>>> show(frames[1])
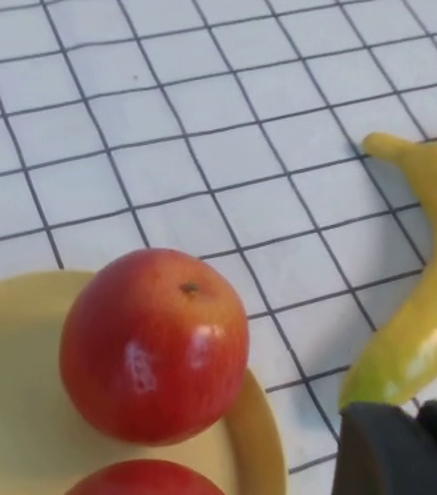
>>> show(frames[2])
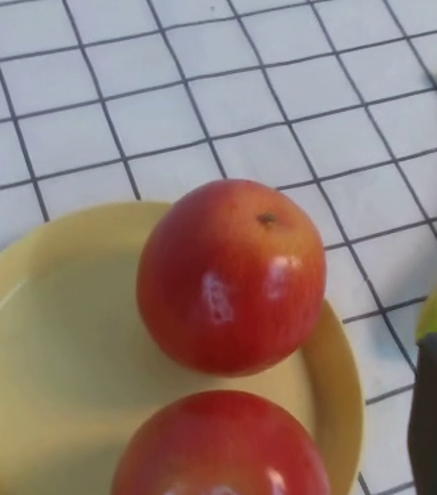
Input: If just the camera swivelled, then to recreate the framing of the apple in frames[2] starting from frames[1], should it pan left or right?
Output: left
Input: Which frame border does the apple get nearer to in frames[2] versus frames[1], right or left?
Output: right
